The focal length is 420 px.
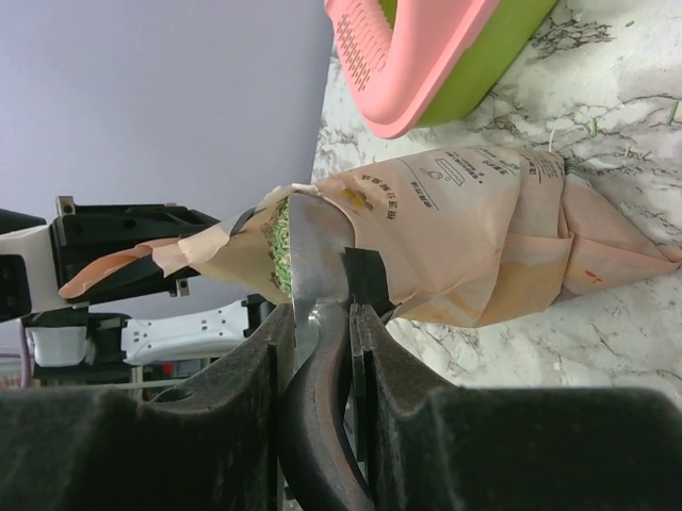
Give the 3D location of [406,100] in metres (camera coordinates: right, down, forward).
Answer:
(0.053, -0.131, 0.350)

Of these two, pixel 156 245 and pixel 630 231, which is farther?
pixel 156 245

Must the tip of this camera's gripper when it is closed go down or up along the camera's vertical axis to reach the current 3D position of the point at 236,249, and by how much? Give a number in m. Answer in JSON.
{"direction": "up", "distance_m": 0.023}

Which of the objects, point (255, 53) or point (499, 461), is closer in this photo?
point (499, 461)

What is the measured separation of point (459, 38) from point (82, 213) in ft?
0.957

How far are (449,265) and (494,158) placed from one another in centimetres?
8.0

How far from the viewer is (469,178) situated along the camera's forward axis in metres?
0.227

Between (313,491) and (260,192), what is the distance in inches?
31.75

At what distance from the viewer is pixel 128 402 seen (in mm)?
38

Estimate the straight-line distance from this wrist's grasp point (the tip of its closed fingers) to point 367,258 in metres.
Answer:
0.035

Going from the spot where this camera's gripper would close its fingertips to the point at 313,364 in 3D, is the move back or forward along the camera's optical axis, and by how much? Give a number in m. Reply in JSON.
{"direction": "back", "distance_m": 0.041}

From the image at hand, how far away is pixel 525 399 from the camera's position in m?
0.034

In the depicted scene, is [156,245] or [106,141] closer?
[156,245]

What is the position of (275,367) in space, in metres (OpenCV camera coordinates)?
(-0.016, 0.026, 0.098)

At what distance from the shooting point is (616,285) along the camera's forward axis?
0.870ft

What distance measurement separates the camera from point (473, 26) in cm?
28.5

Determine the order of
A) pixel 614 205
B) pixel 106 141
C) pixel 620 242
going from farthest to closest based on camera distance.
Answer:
pixel 106 141 > pixel 614 205 > pixel 620 242

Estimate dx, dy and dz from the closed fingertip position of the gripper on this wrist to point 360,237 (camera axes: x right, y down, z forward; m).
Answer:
(0.014, -0.027, 0.030)

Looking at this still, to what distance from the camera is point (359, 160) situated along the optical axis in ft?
2.078

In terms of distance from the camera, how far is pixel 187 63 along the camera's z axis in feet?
2.294

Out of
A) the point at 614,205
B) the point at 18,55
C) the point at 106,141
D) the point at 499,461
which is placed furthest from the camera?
the point at 106,141

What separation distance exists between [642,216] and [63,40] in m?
0.775

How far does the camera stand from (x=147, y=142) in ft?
2.406

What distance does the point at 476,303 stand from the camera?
23.4cm

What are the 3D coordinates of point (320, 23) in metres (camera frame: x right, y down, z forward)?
(-0.040, -0.417, 0.743)

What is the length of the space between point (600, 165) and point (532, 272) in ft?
0.337

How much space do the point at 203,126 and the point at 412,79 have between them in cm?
53.0
